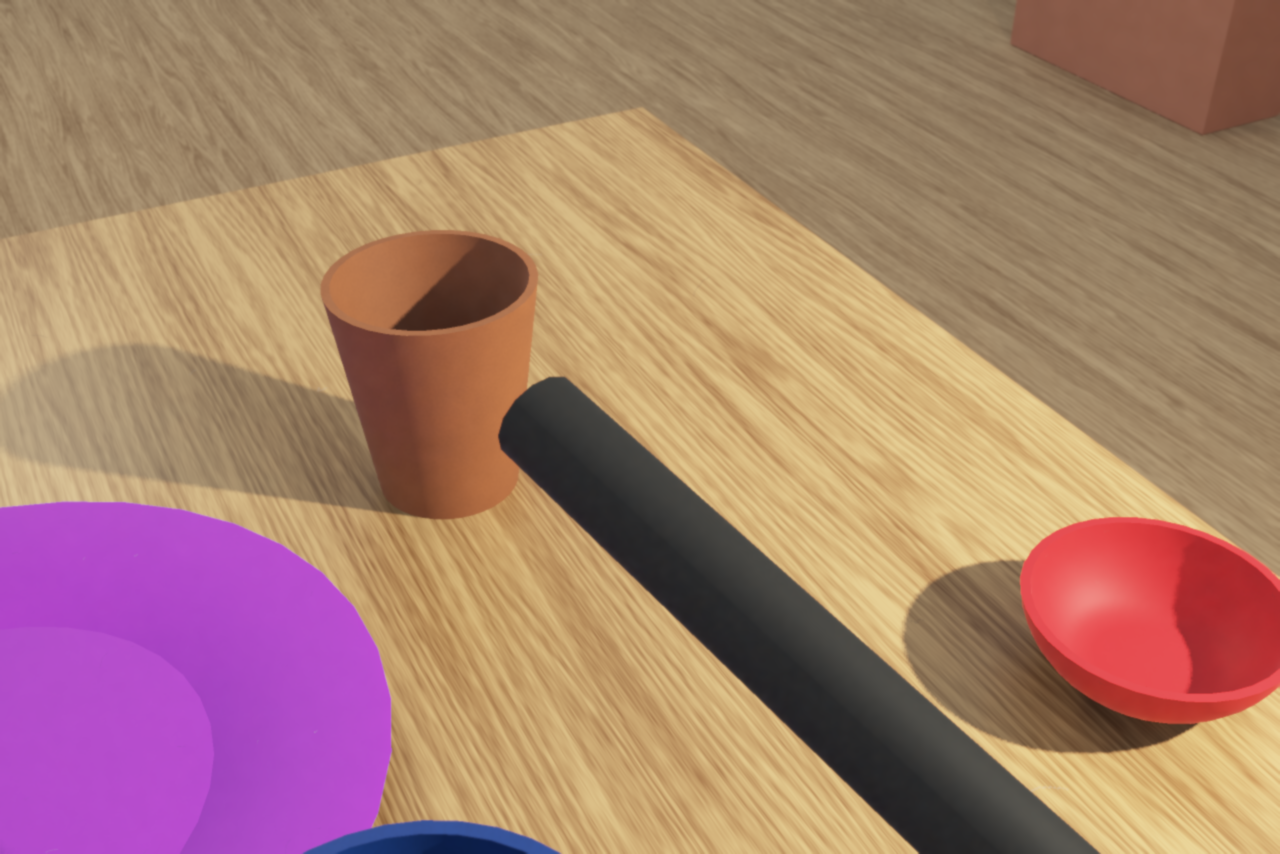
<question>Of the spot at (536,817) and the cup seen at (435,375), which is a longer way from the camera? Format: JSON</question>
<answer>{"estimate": "cup seen at (435,375)"}</answer>
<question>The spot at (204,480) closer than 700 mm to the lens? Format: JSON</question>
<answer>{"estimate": true}</answer>
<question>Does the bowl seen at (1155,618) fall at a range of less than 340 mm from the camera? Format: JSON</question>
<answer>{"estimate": false}</answer>
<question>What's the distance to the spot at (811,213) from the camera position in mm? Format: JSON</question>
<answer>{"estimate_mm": 2179}</answer>
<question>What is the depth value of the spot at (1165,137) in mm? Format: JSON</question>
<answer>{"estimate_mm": 2411}</answer>
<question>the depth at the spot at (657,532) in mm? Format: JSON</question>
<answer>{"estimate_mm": 280}</answer>
